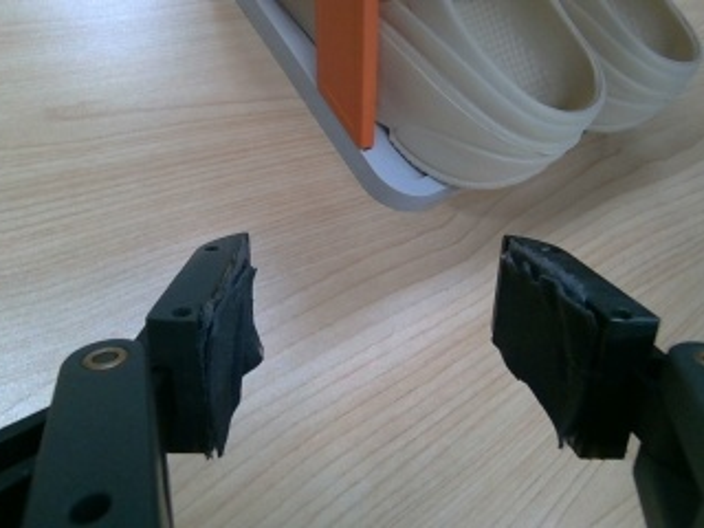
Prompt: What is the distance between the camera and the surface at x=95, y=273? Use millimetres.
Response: 154

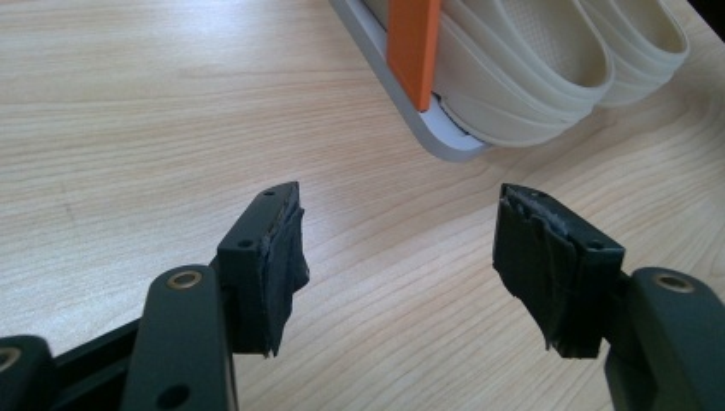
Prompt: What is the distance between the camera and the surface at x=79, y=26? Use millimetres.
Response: 168

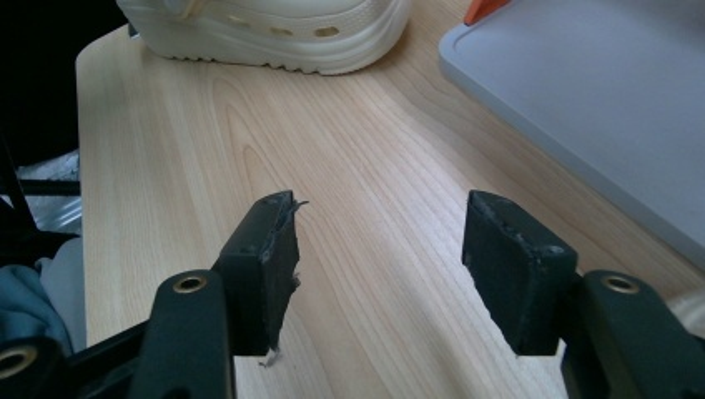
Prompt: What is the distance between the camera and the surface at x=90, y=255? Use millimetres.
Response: 234

